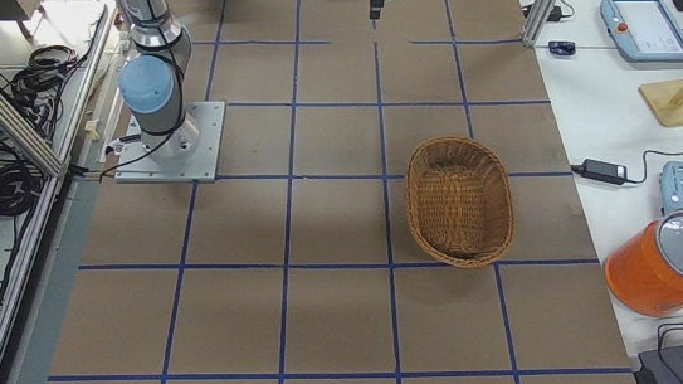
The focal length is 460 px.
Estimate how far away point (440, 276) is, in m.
1.051
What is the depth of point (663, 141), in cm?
132.5
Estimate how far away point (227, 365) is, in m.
0.958
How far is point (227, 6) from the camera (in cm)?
150.5
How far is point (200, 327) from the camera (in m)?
0.997
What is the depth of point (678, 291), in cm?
93.8
